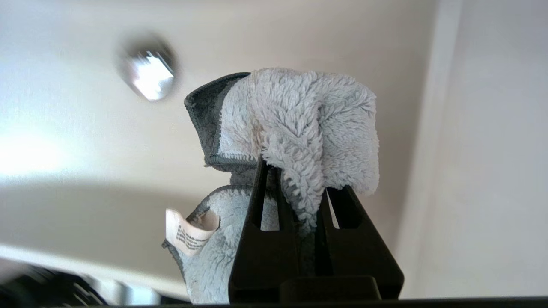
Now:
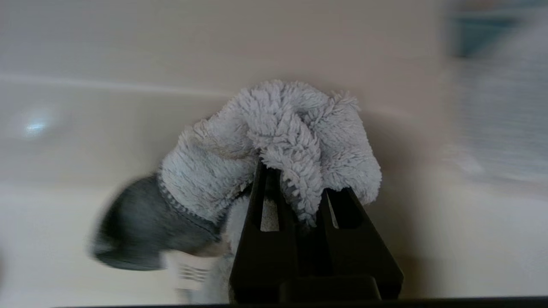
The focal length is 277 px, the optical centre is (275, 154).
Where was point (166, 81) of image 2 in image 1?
out of view
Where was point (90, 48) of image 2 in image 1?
out of view
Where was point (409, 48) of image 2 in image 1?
out of view
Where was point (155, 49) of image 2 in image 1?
out of view
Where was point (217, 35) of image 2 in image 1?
out of view
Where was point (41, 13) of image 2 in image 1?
out of view
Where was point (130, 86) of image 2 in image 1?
out of view
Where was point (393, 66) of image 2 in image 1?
out of view
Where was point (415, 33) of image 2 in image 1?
out of view
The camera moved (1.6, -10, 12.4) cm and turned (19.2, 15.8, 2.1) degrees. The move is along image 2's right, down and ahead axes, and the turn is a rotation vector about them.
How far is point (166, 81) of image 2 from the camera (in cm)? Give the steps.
Same point in image 1: out of view, so can't triangulate
Depth by eye ≈ 10.6 cm
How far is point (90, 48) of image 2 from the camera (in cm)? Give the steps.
Same point in image 1: out of view, so can't triangulate
Depth by eye ≈ 10.6 cm
